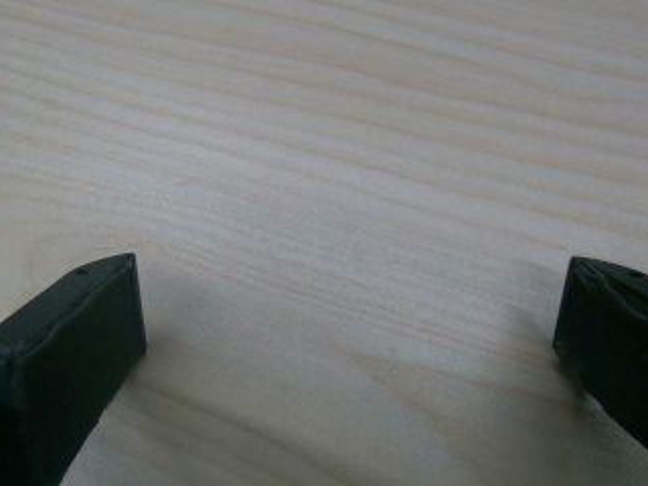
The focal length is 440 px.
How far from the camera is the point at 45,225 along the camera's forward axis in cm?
11.1

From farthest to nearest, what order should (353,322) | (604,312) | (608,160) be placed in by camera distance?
1. (608,160)
2. (353,322)
3. (604,312)

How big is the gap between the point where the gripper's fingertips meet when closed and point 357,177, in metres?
0.03

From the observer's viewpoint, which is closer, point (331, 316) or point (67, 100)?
point (331, 316)

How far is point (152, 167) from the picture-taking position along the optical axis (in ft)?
0.39

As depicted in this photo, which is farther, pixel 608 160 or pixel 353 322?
pixel 608 160

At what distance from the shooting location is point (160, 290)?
10.4 cm

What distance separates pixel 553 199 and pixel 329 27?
0.09 m

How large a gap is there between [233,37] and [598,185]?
11.9 cm

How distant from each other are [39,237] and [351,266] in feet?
0.26

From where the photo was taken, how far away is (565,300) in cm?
8.4

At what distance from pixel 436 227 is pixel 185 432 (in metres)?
0.08

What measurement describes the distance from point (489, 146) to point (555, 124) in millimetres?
23

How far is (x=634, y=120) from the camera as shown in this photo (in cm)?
13.2

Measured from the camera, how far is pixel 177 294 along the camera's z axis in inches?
4.09

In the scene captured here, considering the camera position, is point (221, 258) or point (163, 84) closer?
point (221, 258)

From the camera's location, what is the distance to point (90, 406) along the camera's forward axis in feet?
0.22

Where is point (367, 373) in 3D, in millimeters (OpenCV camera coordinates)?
(9, 29, 97)

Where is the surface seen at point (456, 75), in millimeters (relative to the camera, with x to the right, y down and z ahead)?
(41, -52, 139)

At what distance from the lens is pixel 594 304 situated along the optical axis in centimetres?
7.6

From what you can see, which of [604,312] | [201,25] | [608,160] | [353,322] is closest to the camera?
[604,312]

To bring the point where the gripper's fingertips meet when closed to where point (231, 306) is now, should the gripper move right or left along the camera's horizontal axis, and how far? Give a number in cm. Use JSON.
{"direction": "left", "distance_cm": 2.7}

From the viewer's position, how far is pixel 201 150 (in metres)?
0.12

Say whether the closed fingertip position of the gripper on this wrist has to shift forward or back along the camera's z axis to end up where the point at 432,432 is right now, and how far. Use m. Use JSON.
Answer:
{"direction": "back", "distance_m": 0.021}

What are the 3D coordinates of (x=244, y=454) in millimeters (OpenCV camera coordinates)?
(-16, 43, 89)

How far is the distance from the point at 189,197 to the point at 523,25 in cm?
12.5

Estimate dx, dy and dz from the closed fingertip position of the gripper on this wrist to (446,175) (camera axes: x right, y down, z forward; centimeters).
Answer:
(2.8, -2.5, 0.9)
